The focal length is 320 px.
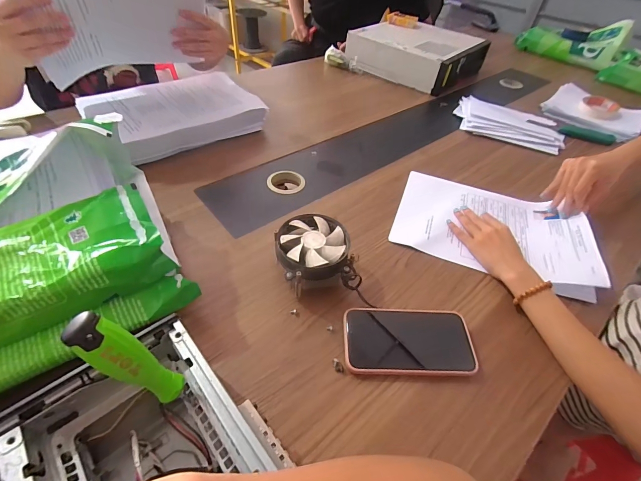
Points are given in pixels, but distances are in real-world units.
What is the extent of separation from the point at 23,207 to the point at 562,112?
3.982 ft

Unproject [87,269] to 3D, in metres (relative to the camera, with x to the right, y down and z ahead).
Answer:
(-0.222, 0.028, 0.302)

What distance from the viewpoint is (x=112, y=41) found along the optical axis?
597mm

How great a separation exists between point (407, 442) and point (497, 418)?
0.10 metres

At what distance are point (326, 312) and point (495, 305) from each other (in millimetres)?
234

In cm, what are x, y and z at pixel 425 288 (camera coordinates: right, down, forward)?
(14.9, 6.7, 44.8)

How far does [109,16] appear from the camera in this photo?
55.6 cm

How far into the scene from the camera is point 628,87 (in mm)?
1229

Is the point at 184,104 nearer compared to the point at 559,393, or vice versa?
the point at 559,393

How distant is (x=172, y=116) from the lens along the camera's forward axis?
2.086 feet

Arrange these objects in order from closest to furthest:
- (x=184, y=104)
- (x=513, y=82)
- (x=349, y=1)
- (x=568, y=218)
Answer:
(x=568, y=218) < (x=184, y=104) < (x=513, y=82) < (x=349, y=1)

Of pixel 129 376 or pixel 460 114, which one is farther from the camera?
pixel 460 114

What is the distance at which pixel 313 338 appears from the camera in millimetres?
387

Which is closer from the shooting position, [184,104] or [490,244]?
[490,244]

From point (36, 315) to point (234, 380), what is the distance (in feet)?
0.65

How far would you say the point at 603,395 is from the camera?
0.34m

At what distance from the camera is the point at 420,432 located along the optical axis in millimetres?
324

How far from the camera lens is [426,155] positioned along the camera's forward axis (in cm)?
71.0

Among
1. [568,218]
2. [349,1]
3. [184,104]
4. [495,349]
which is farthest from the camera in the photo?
[349,1]

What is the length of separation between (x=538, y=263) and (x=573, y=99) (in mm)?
771

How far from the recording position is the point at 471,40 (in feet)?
3.69

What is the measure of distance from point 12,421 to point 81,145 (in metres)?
0.31

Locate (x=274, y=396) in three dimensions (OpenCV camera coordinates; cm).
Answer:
(-4.9, 16.8, 34.0)
